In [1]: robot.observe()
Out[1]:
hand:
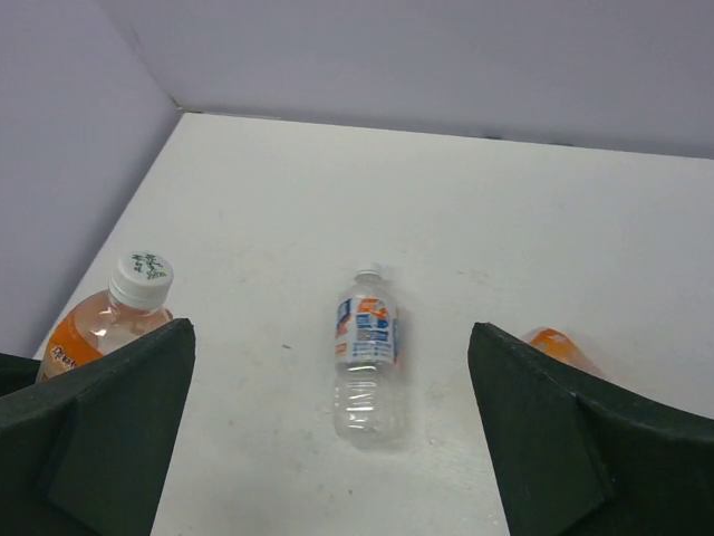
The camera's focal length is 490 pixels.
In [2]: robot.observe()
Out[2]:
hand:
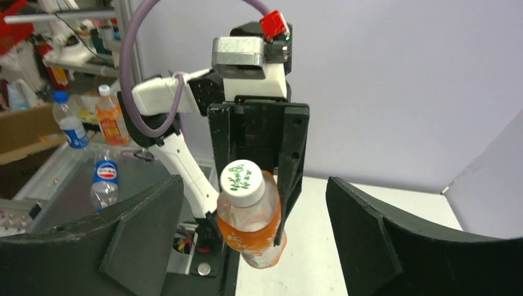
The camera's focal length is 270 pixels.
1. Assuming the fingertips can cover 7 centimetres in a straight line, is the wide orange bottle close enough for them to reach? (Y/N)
Y.
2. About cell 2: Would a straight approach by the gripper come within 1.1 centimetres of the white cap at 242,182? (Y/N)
N.
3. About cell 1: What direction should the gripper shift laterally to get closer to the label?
Right.
